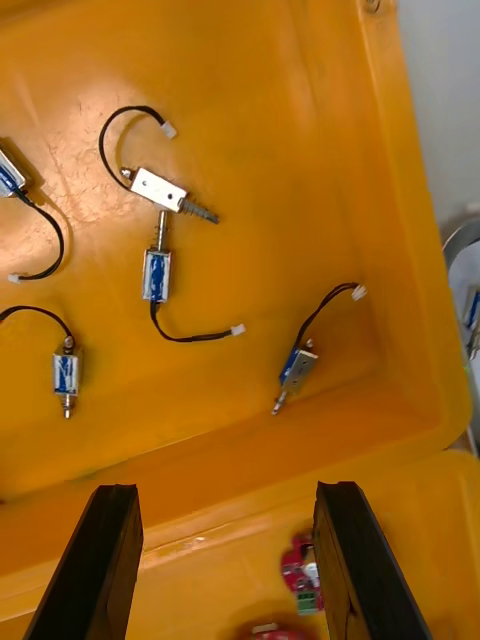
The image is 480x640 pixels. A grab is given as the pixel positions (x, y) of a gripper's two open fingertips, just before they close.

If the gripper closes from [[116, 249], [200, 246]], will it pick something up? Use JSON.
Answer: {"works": true}

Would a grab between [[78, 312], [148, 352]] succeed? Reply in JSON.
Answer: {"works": false, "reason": "misses"}

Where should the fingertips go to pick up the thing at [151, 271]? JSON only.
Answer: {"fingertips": [[125, 279], [191, 277]]}

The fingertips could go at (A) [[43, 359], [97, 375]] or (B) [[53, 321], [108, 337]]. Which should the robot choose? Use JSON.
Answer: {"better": "A", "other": "slips"}

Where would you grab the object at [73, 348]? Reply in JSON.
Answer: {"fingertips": [[40, 367], [100, 374]]}

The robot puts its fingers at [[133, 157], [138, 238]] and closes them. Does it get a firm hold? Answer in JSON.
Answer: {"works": false, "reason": "slips"}

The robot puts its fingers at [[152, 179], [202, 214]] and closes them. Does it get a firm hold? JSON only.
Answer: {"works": false, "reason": "too_narrow"}

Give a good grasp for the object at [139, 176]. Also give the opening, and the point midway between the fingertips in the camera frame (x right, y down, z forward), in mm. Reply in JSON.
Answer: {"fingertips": [[165, 227], [190, 169]], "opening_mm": 36, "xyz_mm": [-30, -64, 228]}

